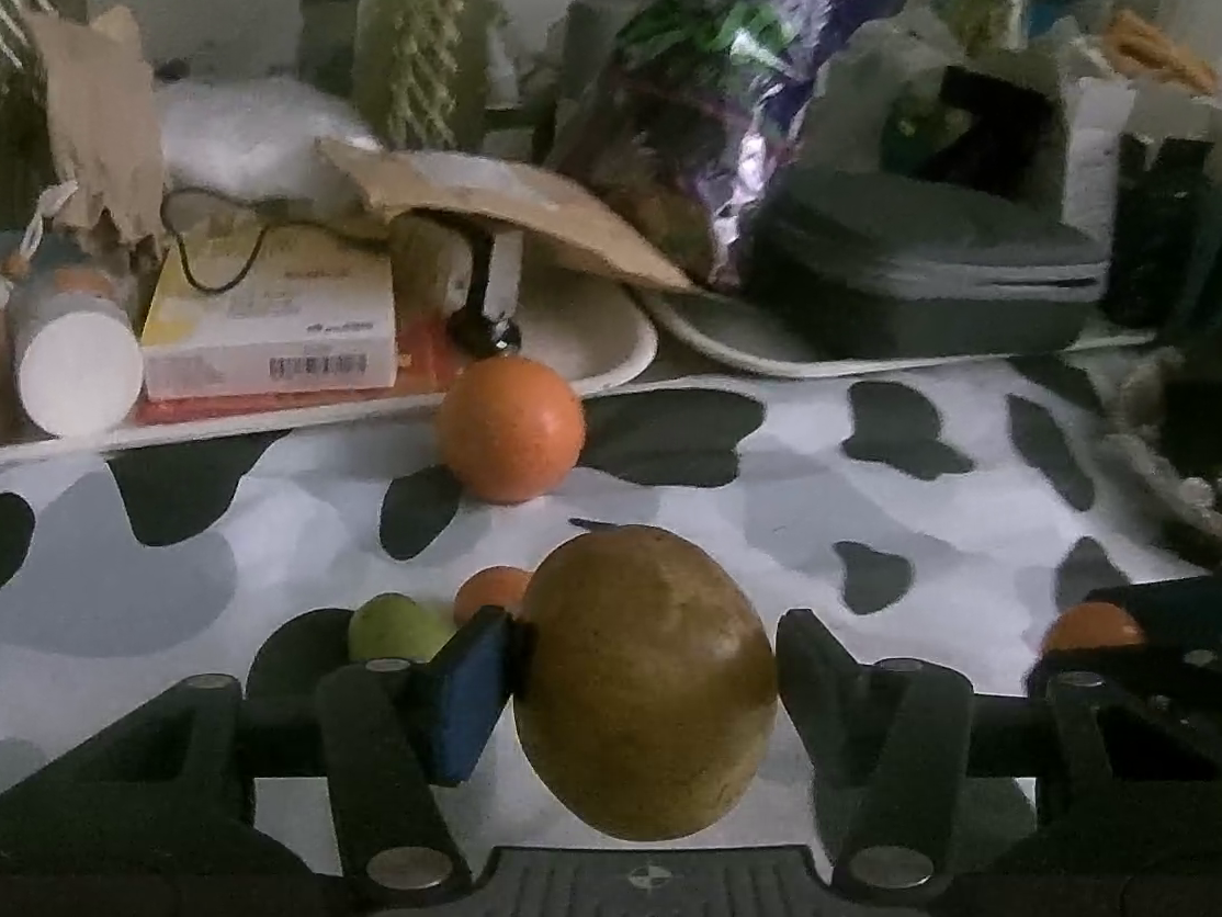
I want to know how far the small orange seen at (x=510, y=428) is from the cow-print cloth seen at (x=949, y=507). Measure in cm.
~18.2 centimetres

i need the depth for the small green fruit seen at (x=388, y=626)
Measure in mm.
~210 millimetres

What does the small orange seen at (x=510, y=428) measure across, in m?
~0.050 metres

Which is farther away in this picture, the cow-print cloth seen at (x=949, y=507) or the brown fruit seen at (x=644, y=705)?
the cow-print cloth

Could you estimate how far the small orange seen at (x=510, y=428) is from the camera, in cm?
~27.2 centimetres

